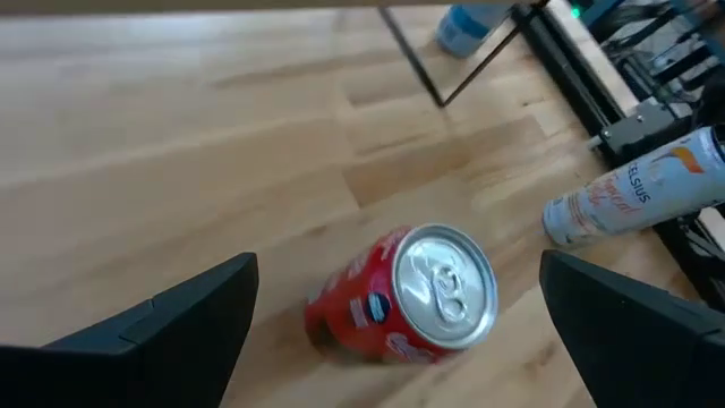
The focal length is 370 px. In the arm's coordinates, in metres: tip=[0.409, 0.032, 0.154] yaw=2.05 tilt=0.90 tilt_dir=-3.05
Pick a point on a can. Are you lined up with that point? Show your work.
Can: pixel (401, 309)
Spot straight below the gripper: (275, 335)
Gap right in the picture: about 0.024 m
Gap up in the picture: about -0.002 m
Picture right, in the arm's axes = (cos(yaw), sin(yaw)) = (cos(2.05), sin(2.05)) = (-0.461, 0.887)
Picture up, in the arm's axes = (-sin(yaw), cos(yaw)) = (-0.887, -0.461)
Move = gap right * picture right + gap up * picture up = 0.024 * (-0.461, 0.887) + (-0.002) * (-0.887, -0.461) = (-0.009, 0.022) m
Target = tip + move = (0.409, 0.032) + (-0.009, 0.022) = (0.400, 0.054) m
Distance to move = sqrt((-0.009)^2 + 0.022^2) = 0.024 m
Lined up (within 0.02 m)? 0.024 >= 0.02, so no
